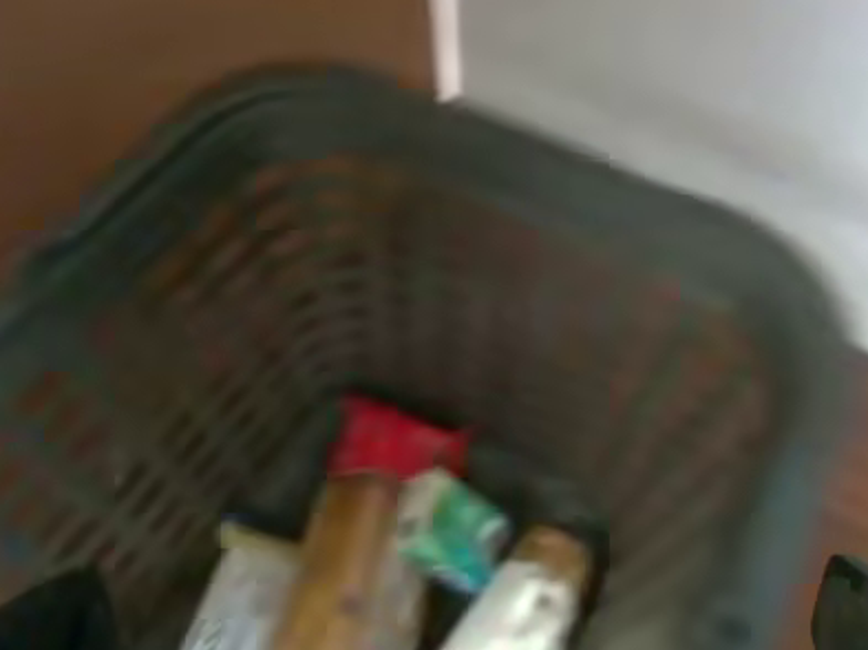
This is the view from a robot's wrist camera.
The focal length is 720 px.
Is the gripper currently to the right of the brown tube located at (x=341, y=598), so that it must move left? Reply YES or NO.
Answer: YES
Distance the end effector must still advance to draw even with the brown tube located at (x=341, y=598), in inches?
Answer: 8.9in
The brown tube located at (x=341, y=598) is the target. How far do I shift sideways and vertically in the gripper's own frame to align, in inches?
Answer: left by 2.8in and down by 9.0in
